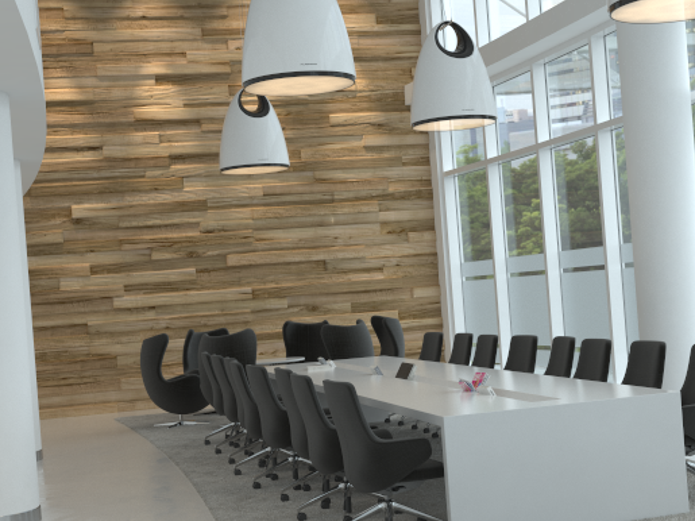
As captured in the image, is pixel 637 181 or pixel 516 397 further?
pixel 637 181

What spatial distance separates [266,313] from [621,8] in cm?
1122

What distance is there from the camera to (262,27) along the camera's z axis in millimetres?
8955

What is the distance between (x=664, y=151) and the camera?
11.3 metres

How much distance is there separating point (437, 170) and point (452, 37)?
201 cm

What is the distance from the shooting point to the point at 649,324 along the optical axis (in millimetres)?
11354

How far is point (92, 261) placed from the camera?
1743 centimetres

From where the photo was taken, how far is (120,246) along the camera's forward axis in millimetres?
17491

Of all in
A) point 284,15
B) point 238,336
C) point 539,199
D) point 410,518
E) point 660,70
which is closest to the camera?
point 410,518

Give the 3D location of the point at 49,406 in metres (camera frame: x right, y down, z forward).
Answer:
(-4.25, 2.10, 17.22)

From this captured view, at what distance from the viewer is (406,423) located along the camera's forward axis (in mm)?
12966

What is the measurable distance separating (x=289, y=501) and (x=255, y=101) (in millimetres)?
10317

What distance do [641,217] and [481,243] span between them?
20.3ft

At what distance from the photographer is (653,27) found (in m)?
11.3

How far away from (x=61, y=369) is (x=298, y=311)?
3.54 metres

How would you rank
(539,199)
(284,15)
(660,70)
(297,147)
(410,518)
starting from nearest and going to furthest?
(410,518), (284,15), (660,70), (539,199), (297,147)

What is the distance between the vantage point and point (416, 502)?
8.09m

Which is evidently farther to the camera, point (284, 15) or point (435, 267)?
point (435, 267)

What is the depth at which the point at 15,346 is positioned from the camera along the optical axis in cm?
858

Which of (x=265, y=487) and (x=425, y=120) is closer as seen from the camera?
(x=265, y=487)

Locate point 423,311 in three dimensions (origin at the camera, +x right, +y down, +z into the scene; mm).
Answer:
(1169, 783, 18415)

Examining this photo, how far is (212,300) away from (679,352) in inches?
327

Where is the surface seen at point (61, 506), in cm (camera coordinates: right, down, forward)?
(-220, 190, 925)
